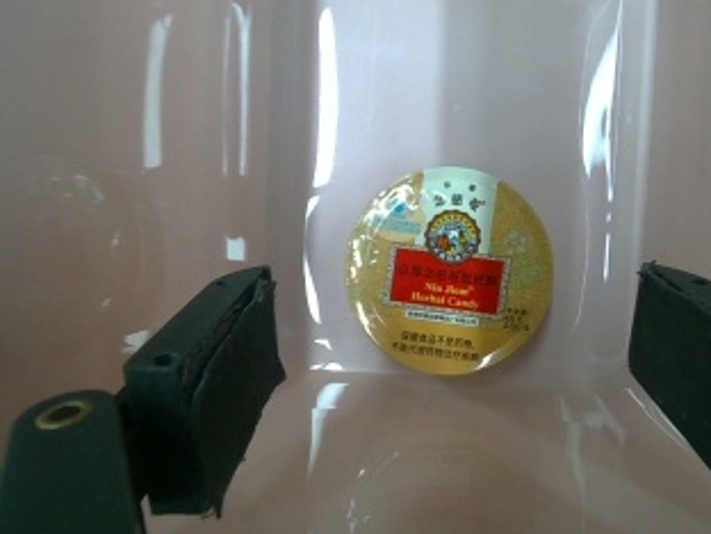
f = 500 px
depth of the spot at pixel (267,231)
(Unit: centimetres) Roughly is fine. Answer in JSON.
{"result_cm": 20}
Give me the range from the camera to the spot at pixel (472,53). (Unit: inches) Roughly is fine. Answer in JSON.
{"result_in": 7}
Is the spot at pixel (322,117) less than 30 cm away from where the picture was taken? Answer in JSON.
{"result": true}
